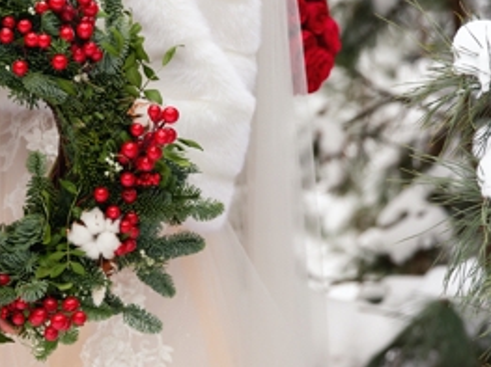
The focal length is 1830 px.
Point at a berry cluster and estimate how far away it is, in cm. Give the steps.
Pixel: (139, 170)
Edge pixels: (116, 256), (159, 107)
Size in the image = sqrt((159 - 116)^2 + (256 - 107)^2) = 155 px
Actual size ≈ 12.7 cm
Distance from the camera = focal length * actual size / size in the image = 1830 * 12.7 / 155 = 149.9 cm
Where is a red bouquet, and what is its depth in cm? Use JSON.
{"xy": [316, 25], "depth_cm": 180.5}
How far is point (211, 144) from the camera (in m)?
1.599
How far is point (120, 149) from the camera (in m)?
1.498
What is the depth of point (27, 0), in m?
1.475
